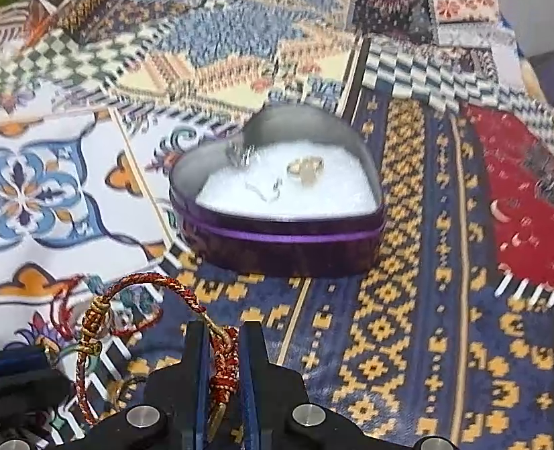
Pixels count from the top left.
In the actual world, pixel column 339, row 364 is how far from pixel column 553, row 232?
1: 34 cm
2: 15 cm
2
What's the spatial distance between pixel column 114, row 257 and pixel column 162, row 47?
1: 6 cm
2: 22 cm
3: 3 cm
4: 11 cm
2
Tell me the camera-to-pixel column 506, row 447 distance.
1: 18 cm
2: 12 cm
2
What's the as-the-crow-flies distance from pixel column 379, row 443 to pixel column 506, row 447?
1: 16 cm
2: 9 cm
2
